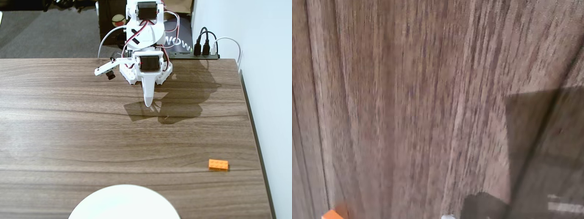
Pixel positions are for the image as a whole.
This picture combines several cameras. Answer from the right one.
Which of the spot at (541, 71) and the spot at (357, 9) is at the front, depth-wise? spot at (541, 71)
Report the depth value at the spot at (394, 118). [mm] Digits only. 140
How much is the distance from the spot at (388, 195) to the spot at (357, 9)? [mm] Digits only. 114
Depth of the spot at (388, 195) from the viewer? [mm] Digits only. 165
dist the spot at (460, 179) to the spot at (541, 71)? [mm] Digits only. 64
